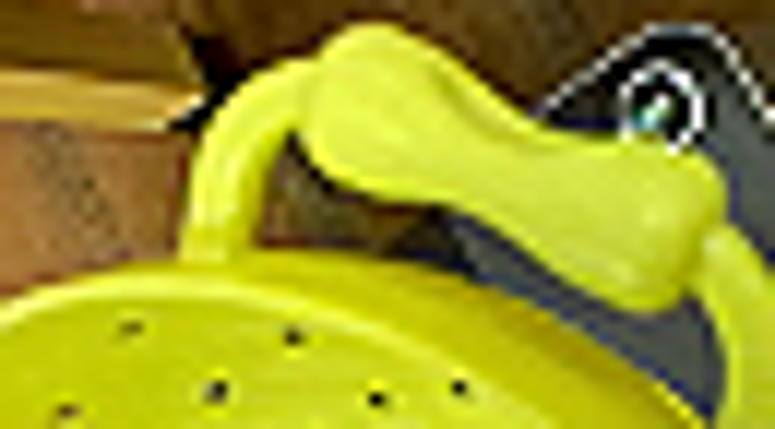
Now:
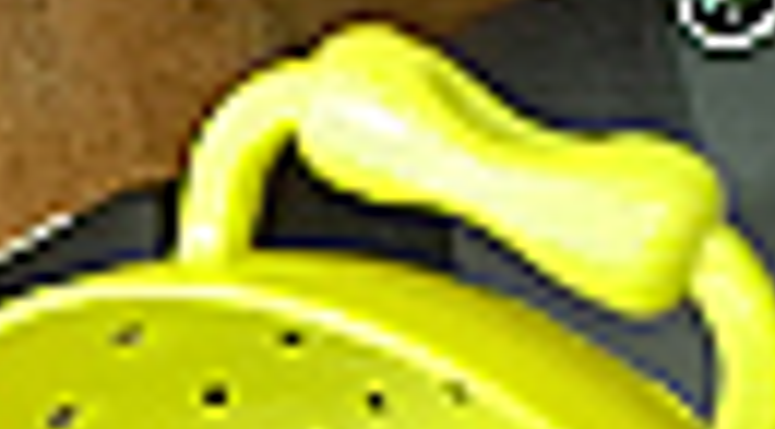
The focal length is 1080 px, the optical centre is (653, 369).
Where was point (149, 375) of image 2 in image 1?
moved
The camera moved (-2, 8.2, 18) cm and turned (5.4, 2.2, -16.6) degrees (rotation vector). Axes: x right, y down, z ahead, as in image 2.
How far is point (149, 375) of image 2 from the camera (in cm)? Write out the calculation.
Same point in image 1: it moved, so can't triangulate
Depth by eye ≈ 14.1 cm
